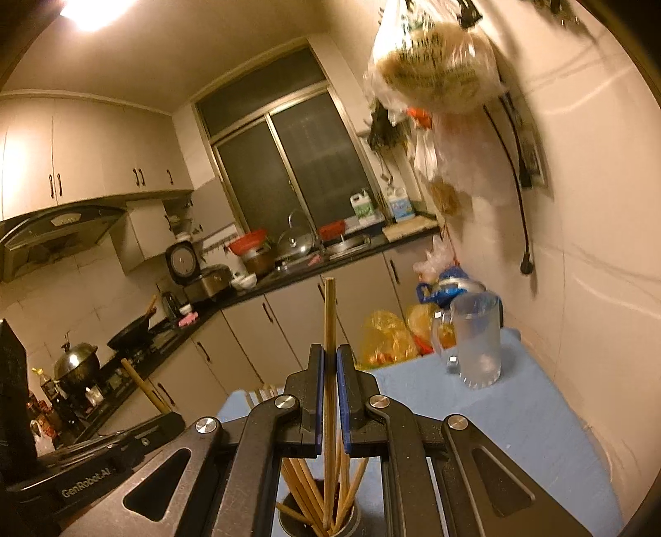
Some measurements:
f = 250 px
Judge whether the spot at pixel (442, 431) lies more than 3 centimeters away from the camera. yes
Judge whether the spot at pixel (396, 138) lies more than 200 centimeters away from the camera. no
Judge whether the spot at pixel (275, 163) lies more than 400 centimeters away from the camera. no
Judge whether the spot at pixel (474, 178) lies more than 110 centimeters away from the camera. no
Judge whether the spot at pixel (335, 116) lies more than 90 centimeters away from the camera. yes
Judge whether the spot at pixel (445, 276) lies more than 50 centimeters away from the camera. yes
